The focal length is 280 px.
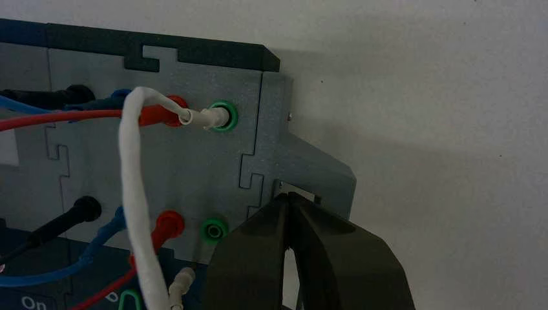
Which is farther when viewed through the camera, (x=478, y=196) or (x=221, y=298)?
(x=478, y=196)

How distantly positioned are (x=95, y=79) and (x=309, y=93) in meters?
0.09

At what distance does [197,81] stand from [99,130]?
0.178 ft

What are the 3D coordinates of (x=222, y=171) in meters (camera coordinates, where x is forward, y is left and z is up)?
(0.120, 0.022, -0.008)

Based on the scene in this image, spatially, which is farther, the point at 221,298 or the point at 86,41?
the point at 86,41

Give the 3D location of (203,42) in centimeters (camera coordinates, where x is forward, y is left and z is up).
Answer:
(10.4, 2.6, 4.2)

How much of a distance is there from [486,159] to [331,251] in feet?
0.28

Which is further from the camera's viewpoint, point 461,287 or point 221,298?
point 461,287

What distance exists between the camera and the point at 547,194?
11.5cm

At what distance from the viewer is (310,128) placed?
122 millimetres

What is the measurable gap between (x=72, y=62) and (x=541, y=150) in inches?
7.73

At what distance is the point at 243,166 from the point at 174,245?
0.184 feet

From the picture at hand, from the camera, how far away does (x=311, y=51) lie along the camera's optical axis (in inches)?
4.47

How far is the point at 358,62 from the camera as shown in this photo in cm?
11.2

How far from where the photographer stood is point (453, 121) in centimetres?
11.3

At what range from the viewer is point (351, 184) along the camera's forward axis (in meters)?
0.11

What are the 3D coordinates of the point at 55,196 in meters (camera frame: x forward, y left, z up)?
(0.138, 0.110, -0.022)

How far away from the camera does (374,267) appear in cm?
7.1

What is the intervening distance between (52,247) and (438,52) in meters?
0.21

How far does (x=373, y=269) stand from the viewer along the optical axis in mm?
70

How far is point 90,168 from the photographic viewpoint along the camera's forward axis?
13.0cm
